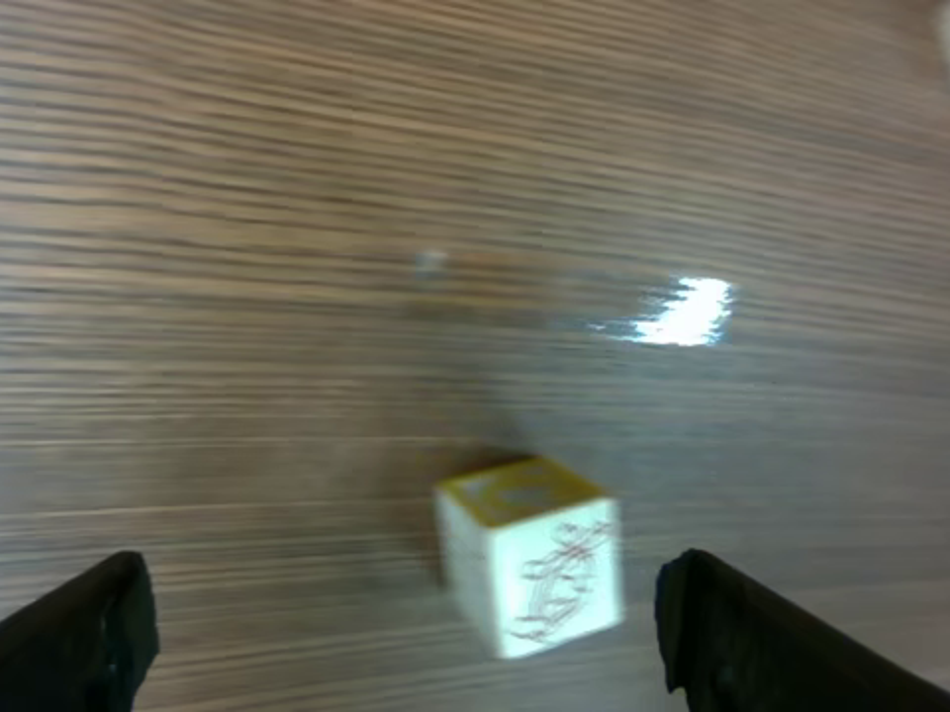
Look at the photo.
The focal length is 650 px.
Euclidean distance to the cube at (527, 517) from fingertips ... 42mm
